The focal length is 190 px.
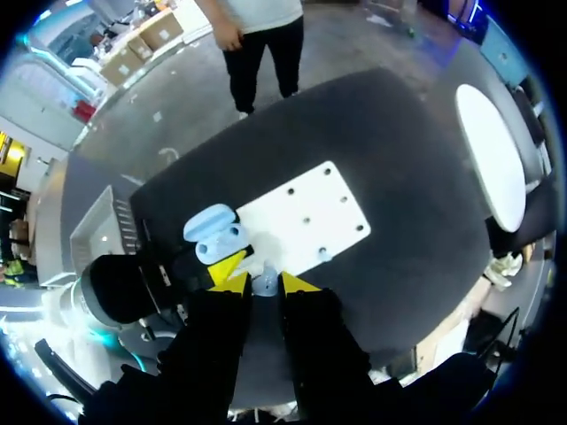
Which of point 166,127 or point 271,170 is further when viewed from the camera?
point 166,127

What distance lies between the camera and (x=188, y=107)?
135.0 cm

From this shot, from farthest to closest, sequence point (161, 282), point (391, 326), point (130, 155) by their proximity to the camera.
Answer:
point (130, 155)
point (391, 326)
point (161, 282)

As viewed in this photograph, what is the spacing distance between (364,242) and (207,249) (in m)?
0.280

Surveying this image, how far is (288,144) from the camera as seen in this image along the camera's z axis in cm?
36.9

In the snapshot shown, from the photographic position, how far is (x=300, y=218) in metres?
0.336

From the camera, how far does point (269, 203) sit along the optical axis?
1.141 feet

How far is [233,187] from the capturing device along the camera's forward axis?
0.369m

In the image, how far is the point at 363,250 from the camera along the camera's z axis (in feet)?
1.034

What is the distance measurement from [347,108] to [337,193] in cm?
21.3

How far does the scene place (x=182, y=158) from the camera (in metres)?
0.401

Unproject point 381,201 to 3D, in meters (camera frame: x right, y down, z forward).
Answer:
(0.213, -0.011, 0.325)

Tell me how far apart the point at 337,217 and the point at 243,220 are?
0.175m

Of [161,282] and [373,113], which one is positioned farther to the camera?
[373,113]

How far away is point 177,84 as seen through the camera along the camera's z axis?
1.447 m

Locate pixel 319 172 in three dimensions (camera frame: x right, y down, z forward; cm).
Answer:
(8.9, -6.6, 34.5)

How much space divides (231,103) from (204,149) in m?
1.120

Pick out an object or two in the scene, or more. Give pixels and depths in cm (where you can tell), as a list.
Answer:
- open case [217, 235]: 15.5 cm
- small pale blue earbud [265, 284]
